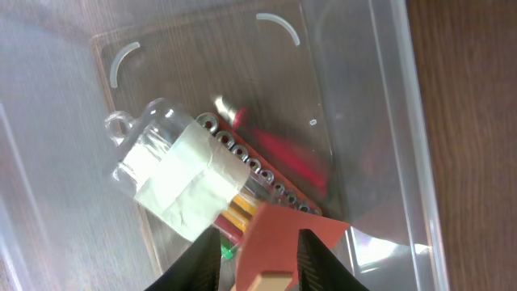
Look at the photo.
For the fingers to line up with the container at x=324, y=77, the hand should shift 0.054m right.
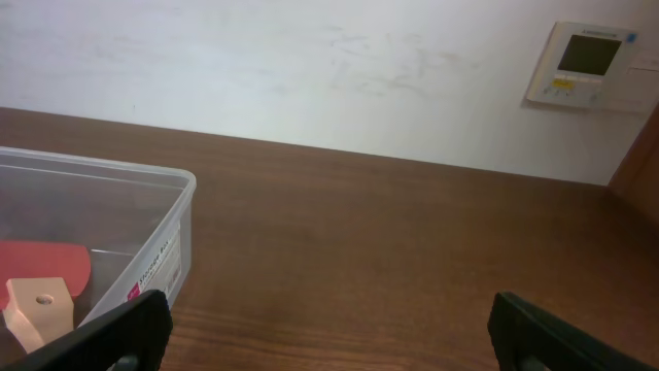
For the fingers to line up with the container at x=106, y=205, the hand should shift 0.203m left.
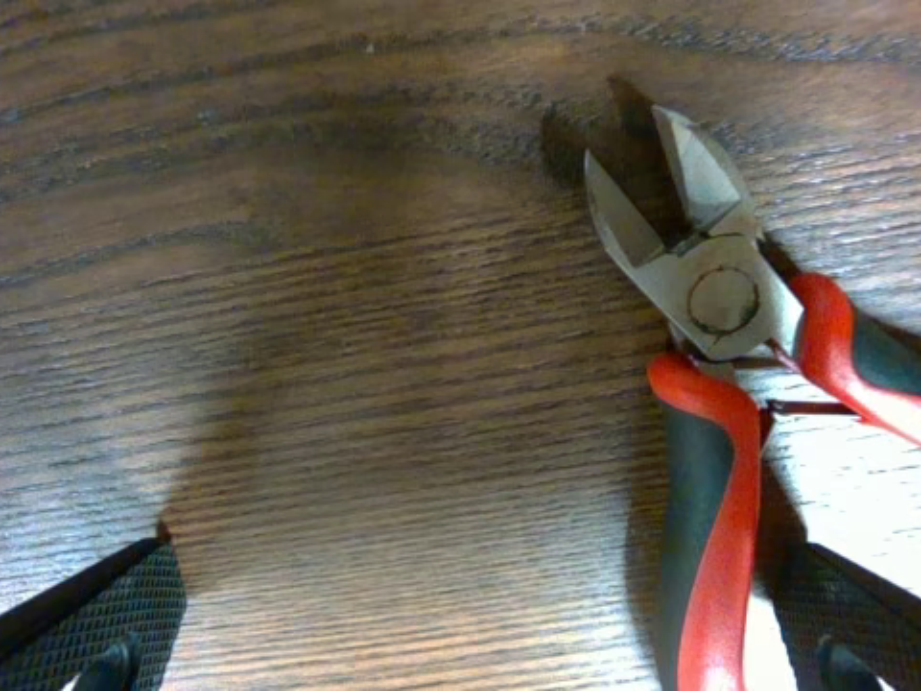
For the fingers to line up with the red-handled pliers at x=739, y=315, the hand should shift 0.031m right.
